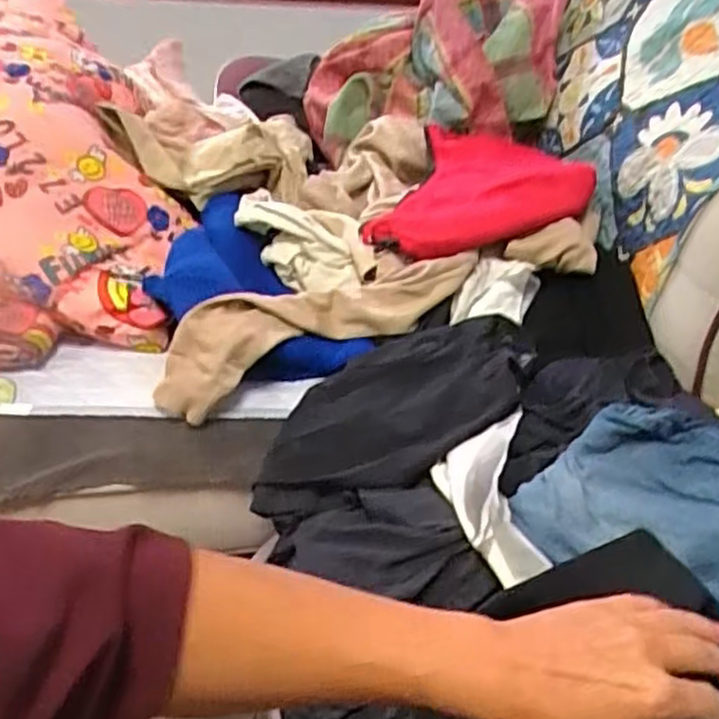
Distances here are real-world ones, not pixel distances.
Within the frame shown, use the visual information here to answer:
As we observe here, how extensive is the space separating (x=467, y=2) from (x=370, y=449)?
31.22 inches

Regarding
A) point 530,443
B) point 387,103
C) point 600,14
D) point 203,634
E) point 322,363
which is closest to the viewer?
point 203,634

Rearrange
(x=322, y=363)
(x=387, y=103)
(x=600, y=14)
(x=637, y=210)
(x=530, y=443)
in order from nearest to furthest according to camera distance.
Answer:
(x=530, y=443) → (x=322, y=363) → (x=637, y=210) → (x=600, y=14) → (x=387, y=103)

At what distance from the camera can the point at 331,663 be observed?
14.03 inches

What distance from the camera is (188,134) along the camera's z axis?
1.225m

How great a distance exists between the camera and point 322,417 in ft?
2.505

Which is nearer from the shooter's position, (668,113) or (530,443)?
(530,443)

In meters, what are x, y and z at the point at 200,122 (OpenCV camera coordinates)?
(-0.270, -0.402, 1.233)

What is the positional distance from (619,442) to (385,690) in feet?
1.162

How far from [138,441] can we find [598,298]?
55.8cm

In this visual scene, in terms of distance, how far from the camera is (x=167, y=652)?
34.7cm

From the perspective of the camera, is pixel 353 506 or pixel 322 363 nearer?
pixel 353 506

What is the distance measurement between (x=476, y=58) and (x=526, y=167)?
224mm

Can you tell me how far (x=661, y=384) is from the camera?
823 millimetres

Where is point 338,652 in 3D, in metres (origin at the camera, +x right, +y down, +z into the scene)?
(-0.010, 0.141, 0.357)

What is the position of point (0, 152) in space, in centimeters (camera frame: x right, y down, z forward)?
(-44.9, -26.0, 92.1)

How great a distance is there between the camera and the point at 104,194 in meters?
0.955

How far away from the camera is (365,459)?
744mm

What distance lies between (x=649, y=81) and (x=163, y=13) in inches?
75.95

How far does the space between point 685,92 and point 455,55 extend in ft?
1.229

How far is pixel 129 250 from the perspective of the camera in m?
0.948

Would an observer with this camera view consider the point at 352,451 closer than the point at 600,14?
Yes

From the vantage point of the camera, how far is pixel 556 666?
1.266 ft
